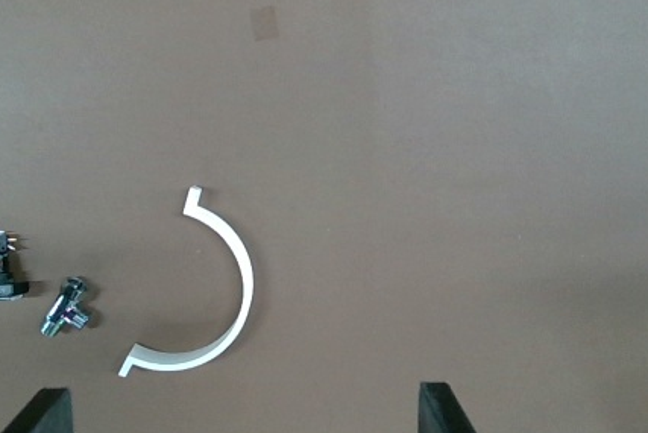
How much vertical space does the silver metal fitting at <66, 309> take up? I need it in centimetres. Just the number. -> 1.7
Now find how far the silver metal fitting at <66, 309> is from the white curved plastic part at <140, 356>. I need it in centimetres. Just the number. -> 8.4
